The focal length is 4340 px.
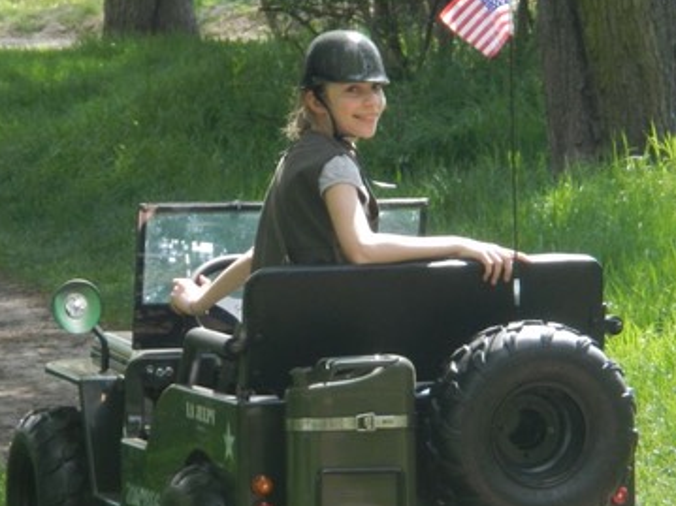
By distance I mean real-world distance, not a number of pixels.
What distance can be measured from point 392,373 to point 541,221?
10007 mm

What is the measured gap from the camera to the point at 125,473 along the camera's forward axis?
43.0 ft

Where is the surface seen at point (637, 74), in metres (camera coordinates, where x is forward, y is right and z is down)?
(22.78, 1.57, -0.94)

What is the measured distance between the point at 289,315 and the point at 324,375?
0.35 metres

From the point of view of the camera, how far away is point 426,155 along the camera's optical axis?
27511 millimetres

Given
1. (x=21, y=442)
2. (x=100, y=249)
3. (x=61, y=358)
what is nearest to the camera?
(x=21, y=442)

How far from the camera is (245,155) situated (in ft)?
101

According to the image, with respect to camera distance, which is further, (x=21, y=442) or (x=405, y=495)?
(x=21, y=442)

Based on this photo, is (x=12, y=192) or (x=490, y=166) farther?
(x=12, y=192)

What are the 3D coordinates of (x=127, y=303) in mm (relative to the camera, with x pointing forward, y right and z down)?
(24797, -1206, 291)

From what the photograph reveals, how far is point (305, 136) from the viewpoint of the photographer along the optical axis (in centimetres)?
1197

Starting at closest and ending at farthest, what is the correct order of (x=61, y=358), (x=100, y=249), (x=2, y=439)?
(x=2, y=439), (x=61, y=358), (x=100, y=249)

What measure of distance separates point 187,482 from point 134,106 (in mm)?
22264

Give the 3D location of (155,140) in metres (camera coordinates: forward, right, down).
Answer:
(32.38, -1.36, -0.84)

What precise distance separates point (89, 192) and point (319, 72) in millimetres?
19785

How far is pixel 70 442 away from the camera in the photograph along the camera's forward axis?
45.4 ft

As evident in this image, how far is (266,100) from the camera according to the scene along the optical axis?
106 ft

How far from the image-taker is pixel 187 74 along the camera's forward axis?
3418 centimetres

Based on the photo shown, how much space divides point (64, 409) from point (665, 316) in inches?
171

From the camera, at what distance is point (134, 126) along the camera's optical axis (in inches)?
1301

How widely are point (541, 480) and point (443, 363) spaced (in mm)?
671

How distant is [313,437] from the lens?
10939 millimetres
